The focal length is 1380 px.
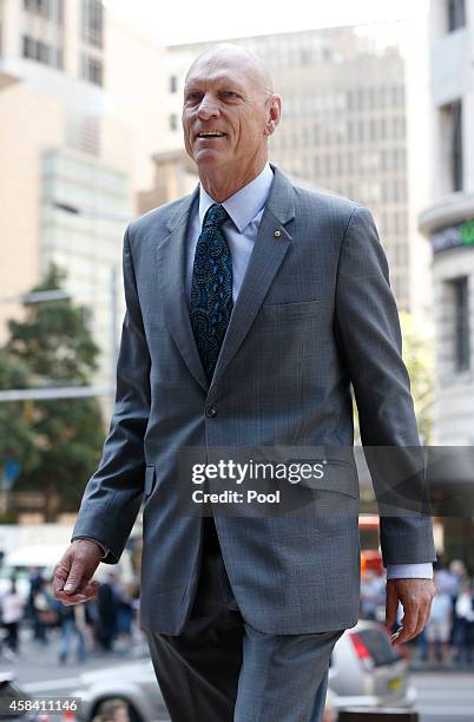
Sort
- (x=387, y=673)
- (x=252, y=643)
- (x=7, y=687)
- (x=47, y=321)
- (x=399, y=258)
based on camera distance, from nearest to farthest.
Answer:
(x=252, y=643) → (x=7, y=687) → (x=387, y=673) → (x=47, y=321) → (x=399, y=258)

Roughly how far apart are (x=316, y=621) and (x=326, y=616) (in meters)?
0.02

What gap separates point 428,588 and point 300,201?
2.10 ft

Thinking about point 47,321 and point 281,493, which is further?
point 47,321

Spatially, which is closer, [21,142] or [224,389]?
[224,389]

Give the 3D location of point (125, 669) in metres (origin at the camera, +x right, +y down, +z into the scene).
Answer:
(-0.81, 2.23, 10.01)

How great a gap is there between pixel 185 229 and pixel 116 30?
181 ft

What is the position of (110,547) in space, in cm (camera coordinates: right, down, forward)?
(-21, 30, 225)

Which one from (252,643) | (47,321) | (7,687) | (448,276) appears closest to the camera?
(252,643)

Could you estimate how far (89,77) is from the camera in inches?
2201

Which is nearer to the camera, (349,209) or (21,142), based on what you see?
(349,209)

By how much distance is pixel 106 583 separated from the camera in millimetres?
20656

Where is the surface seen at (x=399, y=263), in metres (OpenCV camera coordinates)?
(8.09, -4.86, 69.00)

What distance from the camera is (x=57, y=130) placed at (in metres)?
52.6

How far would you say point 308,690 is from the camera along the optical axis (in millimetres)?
2035

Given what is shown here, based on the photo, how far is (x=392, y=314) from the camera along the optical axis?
2193mm

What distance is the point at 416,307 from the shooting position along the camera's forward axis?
46.6m

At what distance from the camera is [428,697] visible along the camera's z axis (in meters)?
14.8

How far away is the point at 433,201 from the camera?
921 inches

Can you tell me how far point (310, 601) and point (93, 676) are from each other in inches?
329

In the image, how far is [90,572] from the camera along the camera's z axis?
7.27 ft

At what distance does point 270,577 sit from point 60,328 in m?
40.0

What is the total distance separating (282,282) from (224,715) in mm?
673
